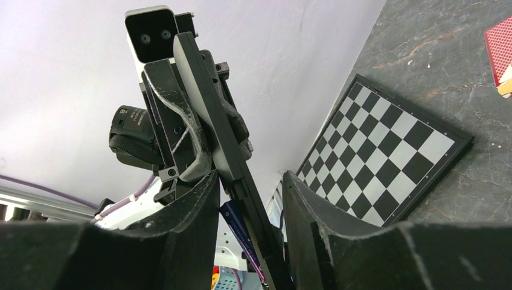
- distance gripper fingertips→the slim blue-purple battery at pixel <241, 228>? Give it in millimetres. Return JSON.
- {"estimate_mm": 31}
